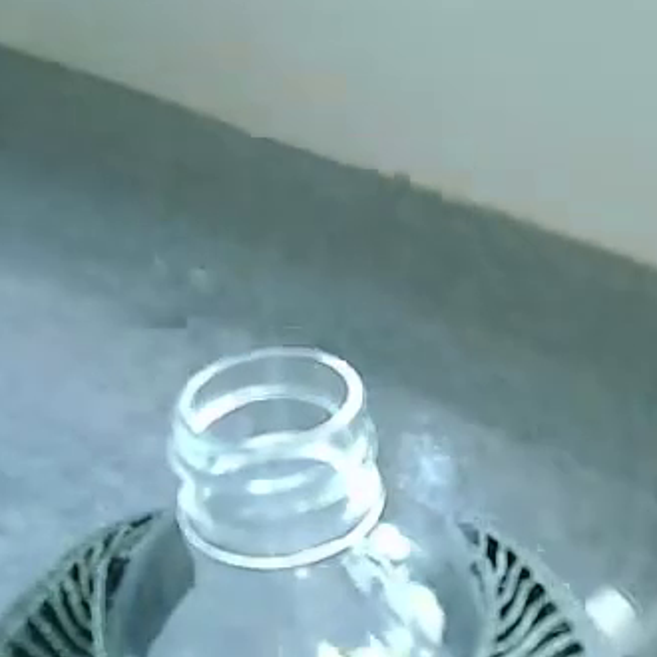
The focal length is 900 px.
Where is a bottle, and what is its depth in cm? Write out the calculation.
Location: (295, 618)
Opposite edges: (116, 593), (480, 593)
Span in pixels = 480 - 116 = 364 px
True span ~ 4.4 cm
Distance = focal length * true span / span in pixels = 900 * 4.4 / 364 = 10.9 cm
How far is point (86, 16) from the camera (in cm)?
60.7
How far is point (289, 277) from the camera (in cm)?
45.2
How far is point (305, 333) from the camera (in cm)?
41.7
